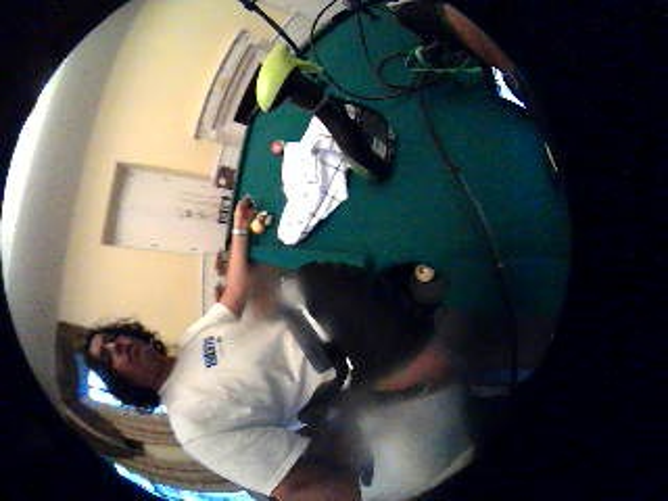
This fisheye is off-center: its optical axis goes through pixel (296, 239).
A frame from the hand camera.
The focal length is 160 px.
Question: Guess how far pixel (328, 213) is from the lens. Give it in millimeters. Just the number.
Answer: 354

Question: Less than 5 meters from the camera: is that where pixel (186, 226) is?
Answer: Yes.

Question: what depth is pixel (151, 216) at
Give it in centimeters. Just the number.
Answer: 205.0

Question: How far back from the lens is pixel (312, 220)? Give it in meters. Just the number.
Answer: 0.356

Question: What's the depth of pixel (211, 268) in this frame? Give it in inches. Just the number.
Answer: 92.7

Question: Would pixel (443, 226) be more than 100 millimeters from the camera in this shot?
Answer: Yes.

